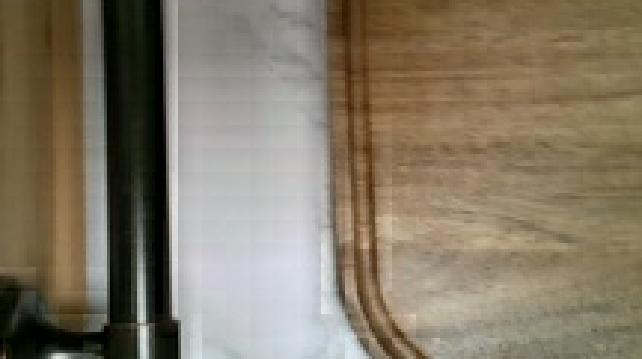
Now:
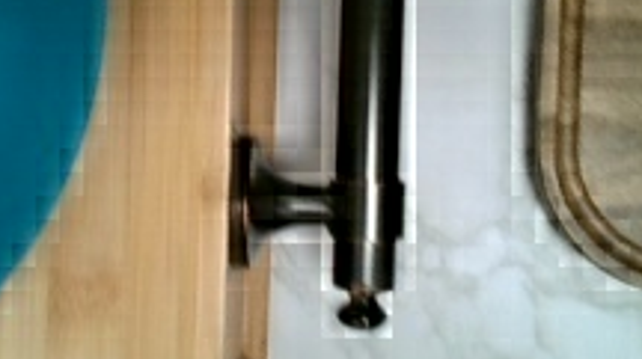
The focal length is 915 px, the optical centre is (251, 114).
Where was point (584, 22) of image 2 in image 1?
[371, 150]
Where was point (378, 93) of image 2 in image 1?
[145, 234]
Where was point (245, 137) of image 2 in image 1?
[8, 290]
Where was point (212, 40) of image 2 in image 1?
out of view
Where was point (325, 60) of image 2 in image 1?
hidden
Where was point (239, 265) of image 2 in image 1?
out of view
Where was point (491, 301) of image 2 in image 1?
out of view
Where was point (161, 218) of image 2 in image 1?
out of view
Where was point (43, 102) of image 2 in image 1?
out of view
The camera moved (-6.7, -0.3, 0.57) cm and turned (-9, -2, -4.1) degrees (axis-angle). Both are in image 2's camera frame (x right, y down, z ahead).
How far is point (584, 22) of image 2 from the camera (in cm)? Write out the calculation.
Match in image 1: (371, 150)
Lens distortion: small
Without the rotation = (371, 150) rotated by (9, 2, 4.1) degrees = (407, 15)
Shift in x = 407 - 584 = -177 px
Pixels from centre = 407 - 251 = 156 px
Depth = (focal length * move right - pixels from centre * move ahead) / shift = (915 * (-6.7) - 156 * 0.57) / (-177) = (-6130.5 - 88.92) / (-177) = -6219.42 / (-177) = 35.1 cm
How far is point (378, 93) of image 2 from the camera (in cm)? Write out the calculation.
Match in image 1: (145, 234)
Lens distortion: small
Without the rotation = (145, 234) rotated by (9, 2, 4.1) degrees = (175, 83)
Shift in x = 175 - 378 = -203 px
Pixels from centre = 175 - 251 = -76 px
Depth = (focal length * move right - pixels from centre * move ahead) / shift = (915 * (-6.7) - (-76) * 0.57) / (-203) = (-6130.5 - (-43.32)) / (-203) = -6087.18 / (-203) = 30.0 cm
